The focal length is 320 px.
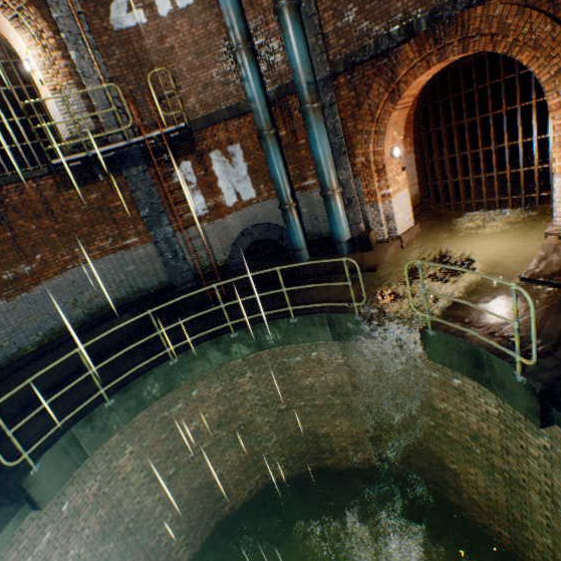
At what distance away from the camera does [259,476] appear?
9077 millimetres

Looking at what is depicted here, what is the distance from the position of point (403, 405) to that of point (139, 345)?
256 inches

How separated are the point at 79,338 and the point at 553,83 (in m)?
11.6

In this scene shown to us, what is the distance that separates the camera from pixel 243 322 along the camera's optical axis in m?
7.61

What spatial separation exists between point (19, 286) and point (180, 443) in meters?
5.59

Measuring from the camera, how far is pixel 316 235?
9821mm

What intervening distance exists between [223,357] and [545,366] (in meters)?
5.77

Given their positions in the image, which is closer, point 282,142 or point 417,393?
point 417,393

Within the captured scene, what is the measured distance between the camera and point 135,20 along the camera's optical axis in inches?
317

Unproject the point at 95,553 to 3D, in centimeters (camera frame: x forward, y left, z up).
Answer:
(601, 351, -517)

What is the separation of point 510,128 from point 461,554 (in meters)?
17.1

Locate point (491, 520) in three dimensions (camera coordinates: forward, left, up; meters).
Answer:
(6.61, -4.20, -4.79)

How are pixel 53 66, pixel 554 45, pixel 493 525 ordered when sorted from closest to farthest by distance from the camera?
pixel 554 45
pixel 493 525
pixel 53 66

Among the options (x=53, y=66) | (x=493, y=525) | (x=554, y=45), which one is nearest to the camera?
(x=554, y=45)

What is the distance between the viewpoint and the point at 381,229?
8.89m

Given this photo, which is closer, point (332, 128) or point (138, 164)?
point (332, 128)

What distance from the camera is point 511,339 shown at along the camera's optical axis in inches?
181

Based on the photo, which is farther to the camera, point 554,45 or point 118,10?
point 118,10

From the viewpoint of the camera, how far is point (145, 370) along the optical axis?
6.84m

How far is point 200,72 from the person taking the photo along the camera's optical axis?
8.53m

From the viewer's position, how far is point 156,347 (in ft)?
25.4

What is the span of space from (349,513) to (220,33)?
45.8 ft

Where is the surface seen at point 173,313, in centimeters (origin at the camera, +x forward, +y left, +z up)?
(922, 313, -96)
